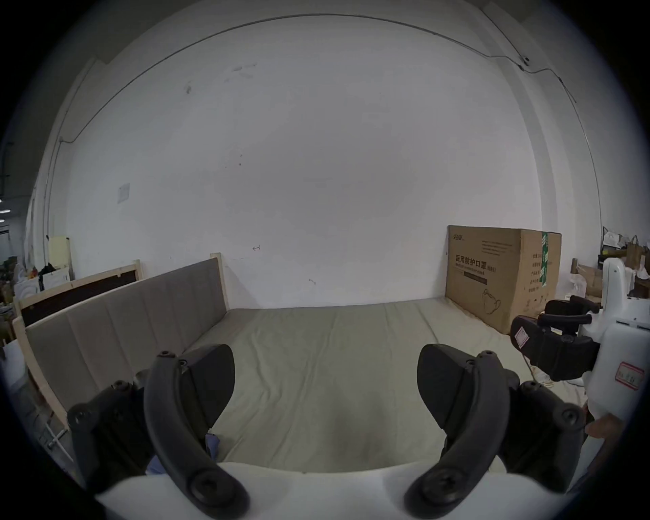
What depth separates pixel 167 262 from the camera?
1.133 m

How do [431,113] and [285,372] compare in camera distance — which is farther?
[431,113]

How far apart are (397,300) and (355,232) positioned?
52.6cm

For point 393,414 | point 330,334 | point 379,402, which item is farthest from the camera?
point 330,334

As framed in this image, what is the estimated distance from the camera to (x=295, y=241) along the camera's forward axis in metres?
1.125

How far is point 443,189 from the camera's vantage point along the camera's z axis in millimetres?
1065

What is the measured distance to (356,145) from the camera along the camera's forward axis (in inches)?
40.42

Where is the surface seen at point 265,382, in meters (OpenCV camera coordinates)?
(-0.197, 0.400, 0.531)

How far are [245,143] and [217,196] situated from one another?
1.266 ft

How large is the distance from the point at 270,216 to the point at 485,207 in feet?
4.940

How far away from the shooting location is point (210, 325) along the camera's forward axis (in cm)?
90.5

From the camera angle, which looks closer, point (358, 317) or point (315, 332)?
point (315, 332)

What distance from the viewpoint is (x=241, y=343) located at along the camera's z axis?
76.8 cm

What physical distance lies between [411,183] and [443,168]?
11.37 inches

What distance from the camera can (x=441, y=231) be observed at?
1.118m

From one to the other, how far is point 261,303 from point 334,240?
61.3 cm

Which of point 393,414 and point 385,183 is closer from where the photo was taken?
point 393,414

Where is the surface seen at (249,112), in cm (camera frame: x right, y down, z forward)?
(-50.9, -99.2, 97.4)

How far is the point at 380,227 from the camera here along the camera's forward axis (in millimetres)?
1115

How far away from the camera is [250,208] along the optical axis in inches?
42.88

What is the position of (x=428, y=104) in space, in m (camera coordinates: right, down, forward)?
(0.739, -1.120, 0.945)

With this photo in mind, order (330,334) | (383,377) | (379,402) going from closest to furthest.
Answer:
(379,402) → (383,377) → (330,334)

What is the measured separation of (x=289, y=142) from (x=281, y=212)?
45.1 centimetres
